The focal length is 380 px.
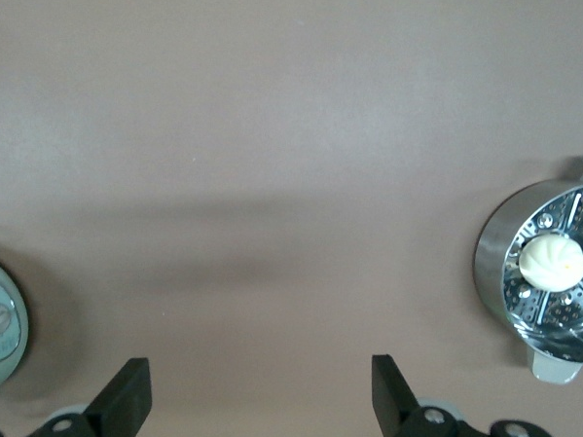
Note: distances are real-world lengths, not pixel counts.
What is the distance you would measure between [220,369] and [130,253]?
224 mm

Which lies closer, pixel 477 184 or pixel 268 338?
pixel 477 184

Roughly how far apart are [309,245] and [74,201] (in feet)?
1.141

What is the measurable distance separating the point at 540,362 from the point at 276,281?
383 mm

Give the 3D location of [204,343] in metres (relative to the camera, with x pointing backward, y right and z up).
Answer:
(-0.573, -0.133, -0.191)

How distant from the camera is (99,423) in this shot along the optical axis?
0.110 m

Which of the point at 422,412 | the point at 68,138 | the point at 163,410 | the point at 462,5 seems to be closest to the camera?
the point at 422,412

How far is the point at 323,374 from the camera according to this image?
0.575 m

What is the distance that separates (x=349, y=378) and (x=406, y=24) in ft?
1.667

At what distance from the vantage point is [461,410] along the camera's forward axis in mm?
579

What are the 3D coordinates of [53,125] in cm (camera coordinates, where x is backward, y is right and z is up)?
(-52.6, -33.7, 13.2)

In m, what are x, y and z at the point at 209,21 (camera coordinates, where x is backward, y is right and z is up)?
(-0.497, -0.108, 0.260)

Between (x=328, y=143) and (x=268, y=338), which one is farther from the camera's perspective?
(x=268, y=338)

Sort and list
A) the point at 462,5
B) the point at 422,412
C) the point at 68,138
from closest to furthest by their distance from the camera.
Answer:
the point at 422,412
the point at 462,5
the point at 68,138

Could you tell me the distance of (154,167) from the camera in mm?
532

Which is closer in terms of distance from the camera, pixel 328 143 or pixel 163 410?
pixel 328 143

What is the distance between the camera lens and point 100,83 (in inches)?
20.23

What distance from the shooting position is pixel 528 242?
20.42 inches

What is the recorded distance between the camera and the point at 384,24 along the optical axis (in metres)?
0.491

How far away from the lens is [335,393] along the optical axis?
0.581 metres

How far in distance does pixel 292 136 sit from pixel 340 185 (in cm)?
9.4

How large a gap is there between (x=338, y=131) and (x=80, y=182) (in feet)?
1.231

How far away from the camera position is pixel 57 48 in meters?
0.507
